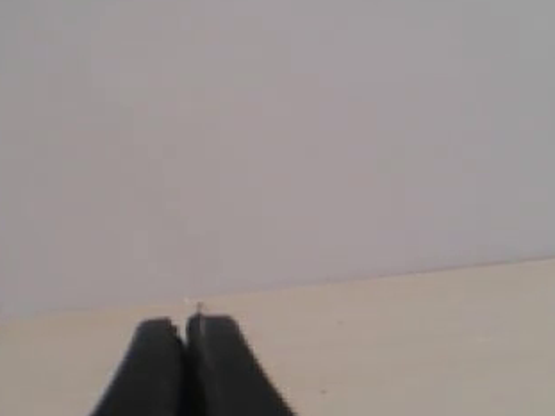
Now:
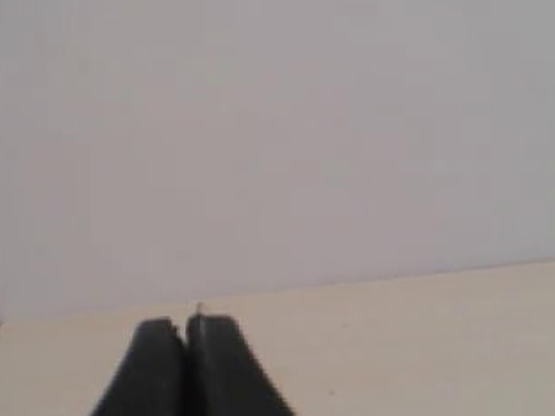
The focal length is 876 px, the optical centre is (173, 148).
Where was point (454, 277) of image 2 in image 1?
[446, 276]
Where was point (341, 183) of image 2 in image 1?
[334, 182]
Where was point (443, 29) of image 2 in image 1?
[436, 28]
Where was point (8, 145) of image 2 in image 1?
[0, 144]
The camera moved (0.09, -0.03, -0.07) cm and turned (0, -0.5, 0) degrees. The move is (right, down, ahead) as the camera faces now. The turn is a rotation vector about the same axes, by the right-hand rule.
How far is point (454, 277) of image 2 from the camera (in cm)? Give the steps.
In image 1: (446, 276)
Lens distortion: small
Without the rotation = (446, 276) rotated by (0, 0.5, 0) degrees = (454, 276)
Parallax in y = 276 - 277 = -1 px, too small to triangulate
Depth ≈ 68.7 cm
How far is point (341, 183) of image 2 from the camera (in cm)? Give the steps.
In image 1: (334, 182)
Lens distortion: small
Without the rotation = (334, 182) rotated by (0, 0.5, 0) degrees = (342, 182)
Parallax in x = 342 - 341 = 1 px, too small to triangulate
Depth ≈ 67.0 cm
